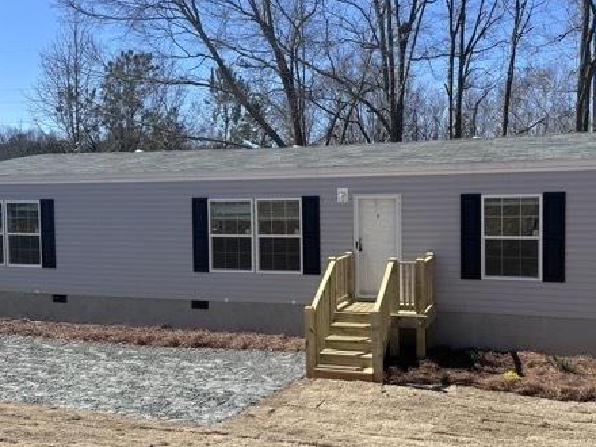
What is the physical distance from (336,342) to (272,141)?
1996 centimetres

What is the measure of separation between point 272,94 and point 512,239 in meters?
18.0

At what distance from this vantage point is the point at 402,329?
10.6 metres

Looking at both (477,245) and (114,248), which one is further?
(114,248)

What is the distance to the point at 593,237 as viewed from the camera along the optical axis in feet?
31.2

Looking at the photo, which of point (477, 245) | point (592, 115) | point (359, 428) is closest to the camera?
point (359, 428)

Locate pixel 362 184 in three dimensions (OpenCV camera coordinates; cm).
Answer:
(105, -63, 1100)

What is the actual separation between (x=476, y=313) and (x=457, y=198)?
1.81 metres

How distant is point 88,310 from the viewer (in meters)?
13.3

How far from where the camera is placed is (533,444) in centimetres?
609

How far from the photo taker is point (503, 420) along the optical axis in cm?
691

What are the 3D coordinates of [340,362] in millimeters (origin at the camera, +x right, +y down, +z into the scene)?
(568, 1844, 8921)

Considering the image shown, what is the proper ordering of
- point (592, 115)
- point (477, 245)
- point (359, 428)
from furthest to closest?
point (592, 115) > point (477, 245) > point (359, 428)

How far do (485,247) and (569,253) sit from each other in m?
1.23

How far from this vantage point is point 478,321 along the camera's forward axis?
10.3 metres

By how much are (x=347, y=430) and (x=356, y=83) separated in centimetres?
2055

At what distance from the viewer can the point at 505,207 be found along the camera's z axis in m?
10.0

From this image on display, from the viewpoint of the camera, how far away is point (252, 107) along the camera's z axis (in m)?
26.4

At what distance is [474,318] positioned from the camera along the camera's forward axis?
33.9 feet

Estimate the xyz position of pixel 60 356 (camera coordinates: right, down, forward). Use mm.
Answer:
(-3685, 2075, 10711)

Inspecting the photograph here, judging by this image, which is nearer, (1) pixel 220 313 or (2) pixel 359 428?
(2) pixel 359 428

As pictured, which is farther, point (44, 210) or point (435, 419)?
point (44, 210)

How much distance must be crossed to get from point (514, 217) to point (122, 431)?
6294 mm
